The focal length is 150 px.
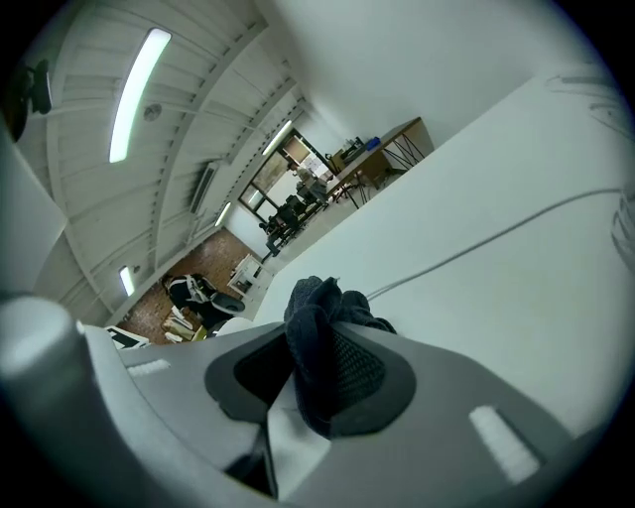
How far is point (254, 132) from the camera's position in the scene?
283.2cm

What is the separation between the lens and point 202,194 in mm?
2854

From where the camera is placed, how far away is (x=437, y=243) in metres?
0.133

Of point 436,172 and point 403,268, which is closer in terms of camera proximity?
point 403,268

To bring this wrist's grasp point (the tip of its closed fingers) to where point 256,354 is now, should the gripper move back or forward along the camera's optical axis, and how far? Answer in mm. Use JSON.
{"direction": "back", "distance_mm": 41}

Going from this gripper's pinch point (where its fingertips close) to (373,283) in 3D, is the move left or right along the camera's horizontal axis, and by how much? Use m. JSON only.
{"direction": "right", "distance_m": 0.077}

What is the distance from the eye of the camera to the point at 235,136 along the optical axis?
269.7cm

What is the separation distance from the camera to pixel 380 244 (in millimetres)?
214

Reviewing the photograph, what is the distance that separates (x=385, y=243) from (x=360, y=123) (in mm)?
2605

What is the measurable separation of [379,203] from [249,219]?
5103 mm

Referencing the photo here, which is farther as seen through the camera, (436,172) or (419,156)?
(419,156)

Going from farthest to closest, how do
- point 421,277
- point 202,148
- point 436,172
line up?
point 202,148
point 436,172
point 421,277

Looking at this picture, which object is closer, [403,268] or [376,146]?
[403,268]

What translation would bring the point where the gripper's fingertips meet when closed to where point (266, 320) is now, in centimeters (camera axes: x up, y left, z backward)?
(-11.3, 10.4, -21.5)

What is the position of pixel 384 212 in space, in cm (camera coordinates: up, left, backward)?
(7.0, -13.3, -26.8)

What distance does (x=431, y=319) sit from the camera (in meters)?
0.093

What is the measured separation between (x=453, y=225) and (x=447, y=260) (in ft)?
0.156

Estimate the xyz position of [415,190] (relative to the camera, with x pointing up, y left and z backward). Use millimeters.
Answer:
(105, -180, -230)

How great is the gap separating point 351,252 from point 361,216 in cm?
11.5

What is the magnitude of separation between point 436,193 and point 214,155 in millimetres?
3948

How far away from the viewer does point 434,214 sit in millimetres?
161

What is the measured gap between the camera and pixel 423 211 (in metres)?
0.182

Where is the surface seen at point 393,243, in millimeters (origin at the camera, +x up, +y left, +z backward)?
(8, -107, -191)

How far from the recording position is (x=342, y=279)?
0.227 m

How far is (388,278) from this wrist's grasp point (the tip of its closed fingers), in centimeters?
10.5

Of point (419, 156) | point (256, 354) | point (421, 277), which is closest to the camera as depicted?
point (256, 354)
